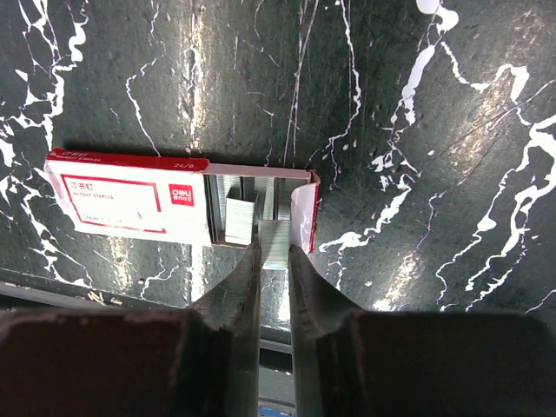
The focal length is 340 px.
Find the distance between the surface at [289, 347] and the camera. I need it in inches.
8.8 inches
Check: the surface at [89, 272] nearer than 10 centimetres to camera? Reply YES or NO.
NO
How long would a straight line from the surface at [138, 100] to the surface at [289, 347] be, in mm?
173 millimetres
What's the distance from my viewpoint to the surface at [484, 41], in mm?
104 millimetres
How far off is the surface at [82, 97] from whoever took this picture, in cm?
13.3 centimetres
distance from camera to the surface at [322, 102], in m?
0.121 metres
